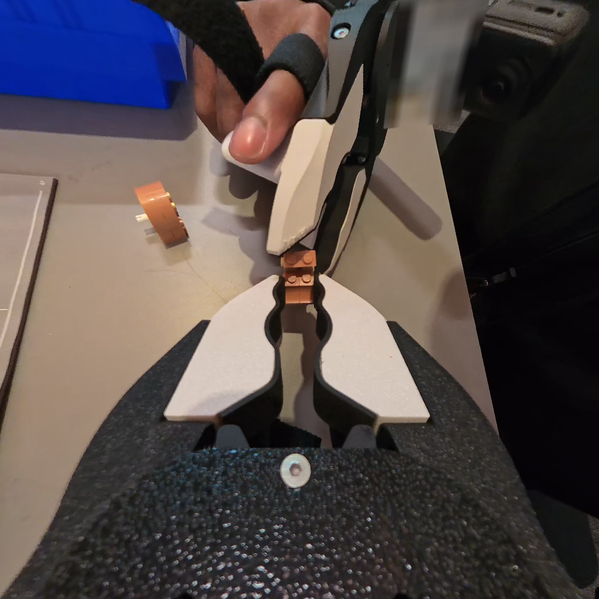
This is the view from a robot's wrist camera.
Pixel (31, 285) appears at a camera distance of 155 millimetres.
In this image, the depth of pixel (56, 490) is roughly 133 millimetres.
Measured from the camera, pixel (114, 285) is 166 millimetres away.
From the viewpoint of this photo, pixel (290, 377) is 172 millimetres away.
